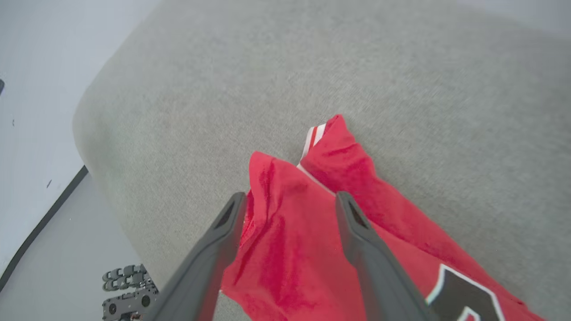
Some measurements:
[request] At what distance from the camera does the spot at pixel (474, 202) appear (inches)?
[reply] 6.8 inches
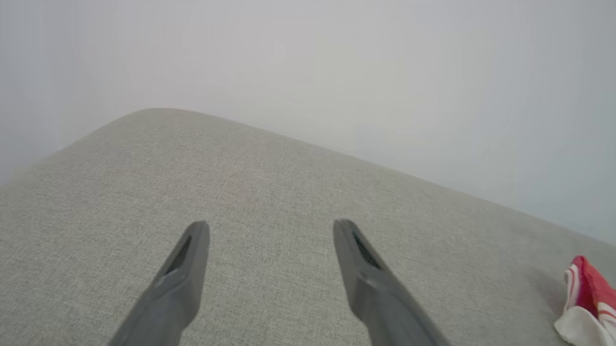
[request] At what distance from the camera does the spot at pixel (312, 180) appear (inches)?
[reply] 13.8 inches
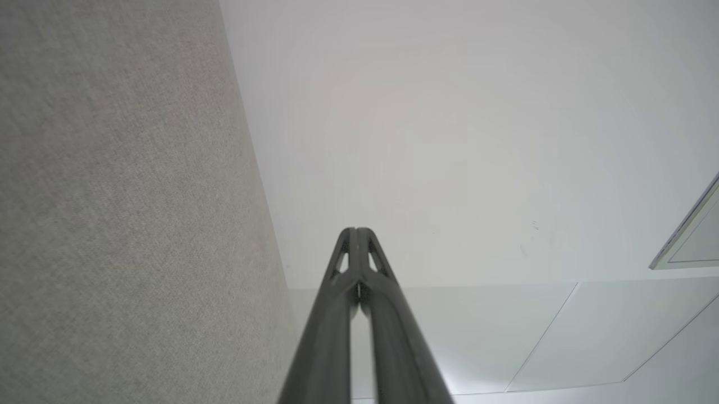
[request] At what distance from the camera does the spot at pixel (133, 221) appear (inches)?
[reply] 6.2 inches
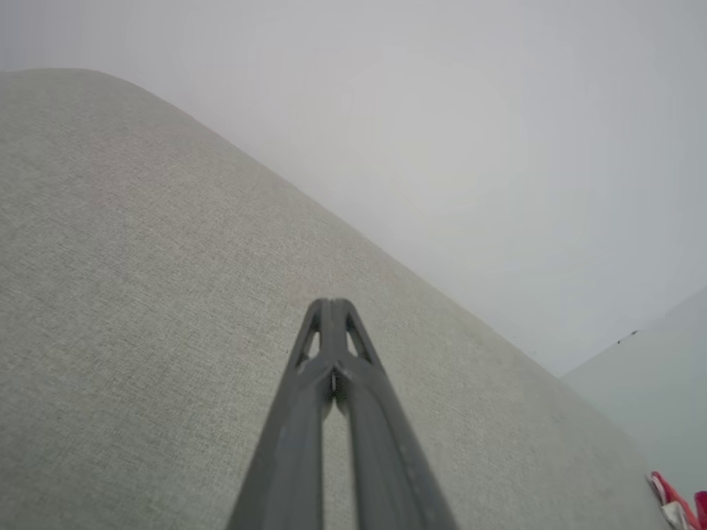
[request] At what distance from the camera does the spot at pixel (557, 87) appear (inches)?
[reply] 20.9 inches
